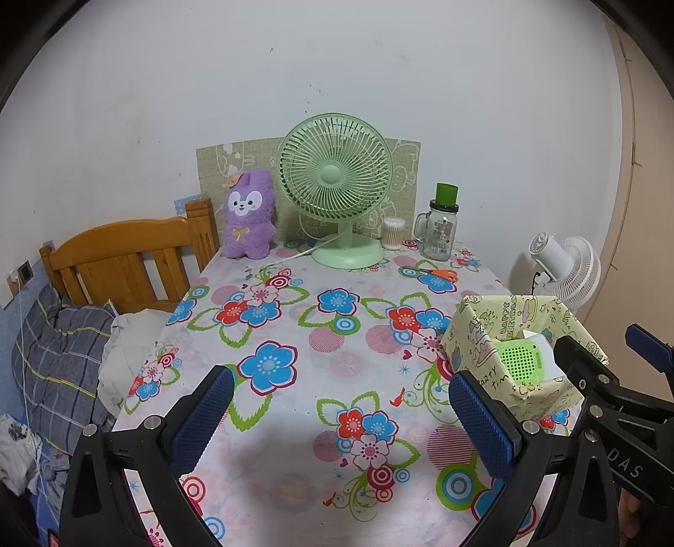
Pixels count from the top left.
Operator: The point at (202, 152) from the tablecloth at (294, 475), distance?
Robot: 28.4 inches
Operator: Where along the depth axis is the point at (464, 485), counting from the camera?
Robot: 7.5 inches
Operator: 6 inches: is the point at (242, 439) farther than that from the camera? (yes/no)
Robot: Yes
